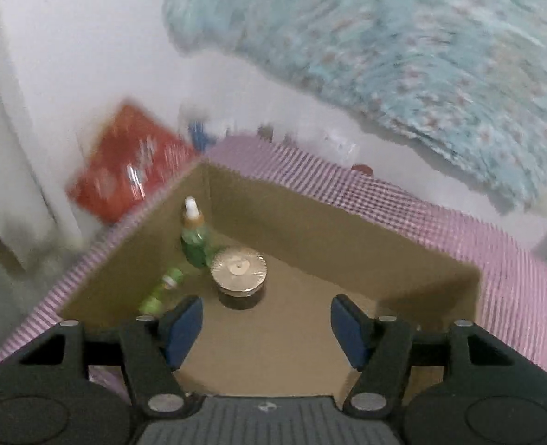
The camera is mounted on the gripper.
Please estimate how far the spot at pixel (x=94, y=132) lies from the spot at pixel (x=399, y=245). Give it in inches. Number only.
33.1
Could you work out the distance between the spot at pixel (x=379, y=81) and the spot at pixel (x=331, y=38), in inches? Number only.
6.4
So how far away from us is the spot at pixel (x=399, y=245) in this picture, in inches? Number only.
11.3
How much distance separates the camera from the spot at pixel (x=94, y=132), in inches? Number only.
32.4
